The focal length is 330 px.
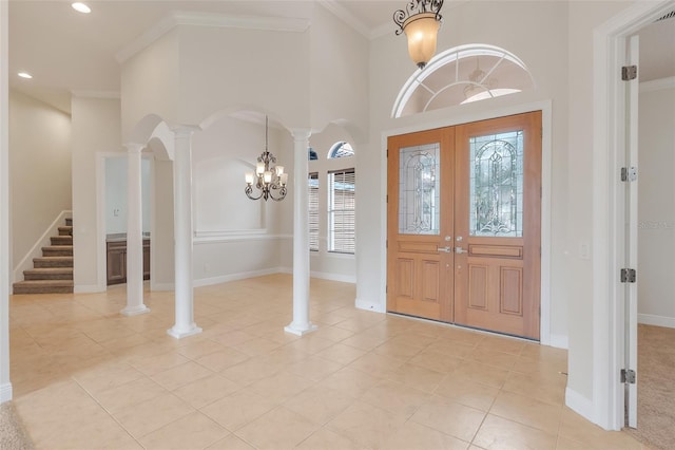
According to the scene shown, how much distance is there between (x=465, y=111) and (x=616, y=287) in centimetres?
256

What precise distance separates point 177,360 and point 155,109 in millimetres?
2984

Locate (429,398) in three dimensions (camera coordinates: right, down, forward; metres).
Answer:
(0.70, 1.32, 2.54)

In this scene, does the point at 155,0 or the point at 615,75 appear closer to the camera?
the point at 615,75

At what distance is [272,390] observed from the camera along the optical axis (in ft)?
8.77

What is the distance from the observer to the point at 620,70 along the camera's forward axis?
2164mm

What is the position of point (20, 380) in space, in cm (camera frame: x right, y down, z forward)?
(-269, 132, 284)

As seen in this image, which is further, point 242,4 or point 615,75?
point 242,4

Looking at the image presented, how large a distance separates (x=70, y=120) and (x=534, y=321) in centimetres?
929

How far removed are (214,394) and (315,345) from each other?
48.7 inches

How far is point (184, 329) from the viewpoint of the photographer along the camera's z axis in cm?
395

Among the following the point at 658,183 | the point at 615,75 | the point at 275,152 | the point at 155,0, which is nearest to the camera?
the point at 615,75

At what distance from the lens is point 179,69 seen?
3793mm

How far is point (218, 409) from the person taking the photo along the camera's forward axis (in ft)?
7.88

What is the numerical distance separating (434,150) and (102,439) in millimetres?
4186

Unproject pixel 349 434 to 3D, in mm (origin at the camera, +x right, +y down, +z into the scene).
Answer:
(77, 1330, 2123)

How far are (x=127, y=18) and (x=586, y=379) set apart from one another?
18.3 ft

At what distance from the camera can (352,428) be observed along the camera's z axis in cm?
219

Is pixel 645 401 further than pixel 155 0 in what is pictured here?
No

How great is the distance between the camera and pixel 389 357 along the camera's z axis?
10.8 feet

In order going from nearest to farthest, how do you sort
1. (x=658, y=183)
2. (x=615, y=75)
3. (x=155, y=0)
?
(x=615, y=75) → (x=155, y=0) → (x=658, y=183)

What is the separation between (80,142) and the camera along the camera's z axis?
6.08m

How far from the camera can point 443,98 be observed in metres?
4.31
